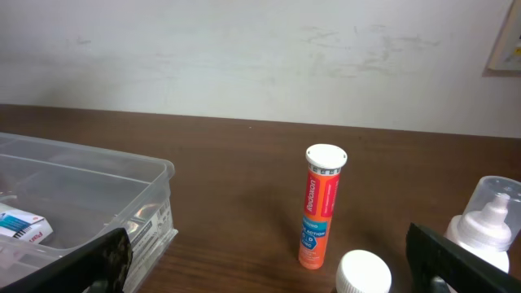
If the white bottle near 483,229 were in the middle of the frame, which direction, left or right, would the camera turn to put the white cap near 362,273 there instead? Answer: left
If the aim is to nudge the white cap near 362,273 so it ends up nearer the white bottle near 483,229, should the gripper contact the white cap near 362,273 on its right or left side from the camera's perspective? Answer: left
